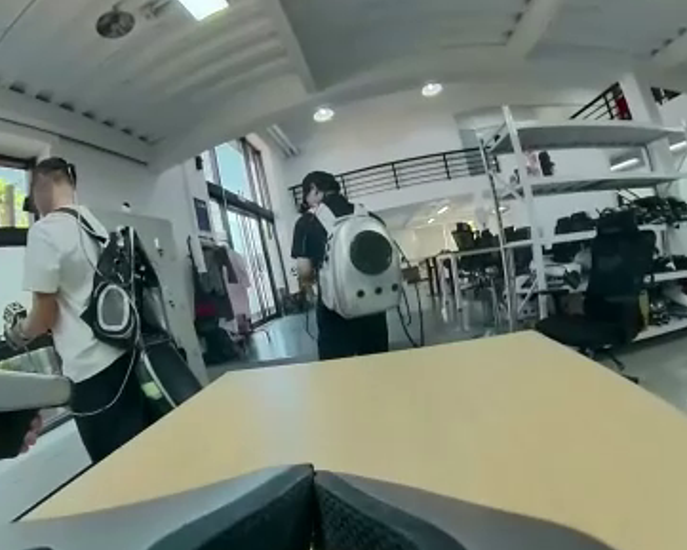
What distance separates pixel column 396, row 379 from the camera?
Its depth is about 0.629 metres.

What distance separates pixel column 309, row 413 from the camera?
Its depth is about 0.534 metres.

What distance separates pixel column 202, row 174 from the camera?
Its depth is about 3.698 metres.

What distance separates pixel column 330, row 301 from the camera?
Its depth is about 1.262 metres.

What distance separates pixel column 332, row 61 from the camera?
Its depth is about 2.261 metres.

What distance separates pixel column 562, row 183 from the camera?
Its depth is about 1.883 metres.

